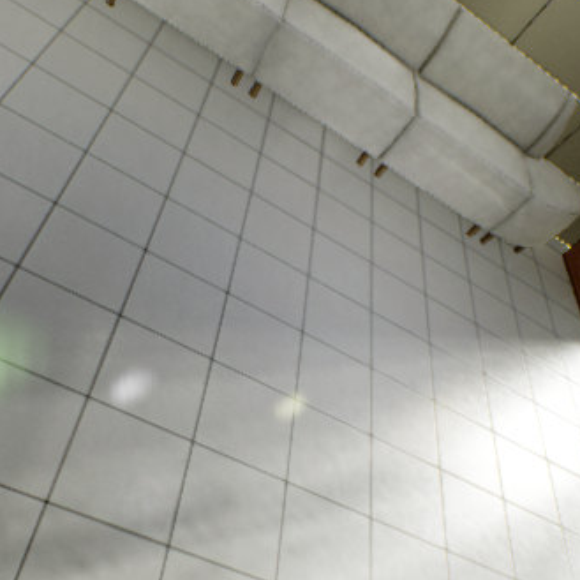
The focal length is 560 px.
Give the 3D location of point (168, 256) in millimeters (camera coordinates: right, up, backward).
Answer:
(-668, 166, -3090)

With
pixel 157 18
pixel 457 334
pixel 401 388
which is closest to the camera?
pixel 401 388

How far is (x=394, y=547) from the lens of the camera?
2.68 meters

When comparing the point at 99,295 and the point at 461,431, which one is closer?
the point at 99,295

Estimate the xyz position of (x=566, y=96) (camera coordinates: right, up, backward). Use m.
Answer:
(2.25, 1.52, -5.40)

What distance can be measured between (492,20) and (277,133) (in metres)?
1.96

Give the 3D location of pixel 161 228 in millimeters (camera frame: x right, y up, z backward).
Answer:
(-728, 325, -3204)

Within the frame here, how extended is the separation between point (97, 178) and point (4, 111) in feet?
1.92

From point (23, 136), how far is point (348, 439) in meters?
2.36

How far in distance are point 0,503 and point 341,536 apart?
153cm

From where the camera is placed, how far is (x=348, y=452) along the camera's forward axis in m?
2.92

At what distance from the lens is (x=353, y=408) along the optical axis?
316 centimetres

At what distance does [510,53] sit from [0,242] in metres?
4.35

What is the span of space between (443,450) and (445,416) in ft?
0.90

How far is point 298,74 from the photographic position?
15.1 feet

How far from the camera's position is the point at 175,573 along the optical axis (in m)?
1.98

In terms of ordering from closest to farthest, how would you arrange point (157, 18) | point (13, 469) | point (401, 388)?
1. point (13, 469)
2. point (401, 388)
3. point (157, 18)

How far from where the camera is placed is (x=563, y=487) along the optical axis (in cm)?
383

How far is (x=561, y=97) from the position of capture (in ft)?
17.7

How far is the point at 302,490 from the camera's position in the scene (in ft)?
8.47

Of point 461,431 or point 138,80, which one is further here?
point 138,80

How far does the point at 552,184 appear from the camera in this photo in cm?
542

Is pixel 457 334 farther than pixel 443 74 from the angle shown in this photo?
No
